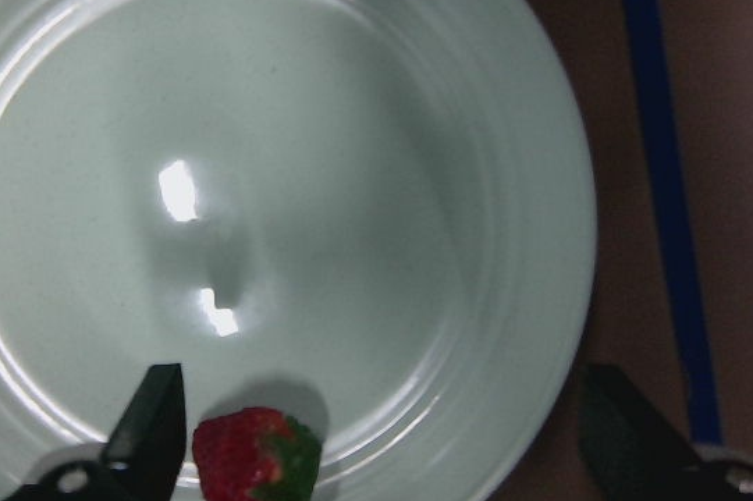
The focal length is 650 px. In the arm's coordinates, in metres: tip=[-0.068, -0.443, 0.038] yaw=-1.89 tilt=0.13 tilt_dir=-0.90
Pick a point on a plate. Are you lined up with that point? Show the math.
Plate: at (213, 109)
Spot straight below the gripper: (350, 367)
Offset right in the image ≈ -0.038 m
Offset up in the image ≈ 0.077 m
Image right, in the arm's axes = (cos(yaw), sin(yaw)) = (cos(-1.89), sin(-1.89)) = (-0.314, -0.949)
Image up, in the arm's axes = (-sin(yaw), cos(yaw)) = (0.949, -0.314)
Move = offset right × image right + offset up × image up = -0.038 × (-0.314, -0.949) + 0.077 × (0.949, -0.314) = (0.085, 0.012) m
Goal = tip + move = (-0.068, -0.443) + (0.085, 0.012) = (0.017, -0.431) m
Length of the move = √(0.085² + 0.012²) = 0.086 m
Lined up (within 0.02 m)? 0.086 ≥ 0.02, so no
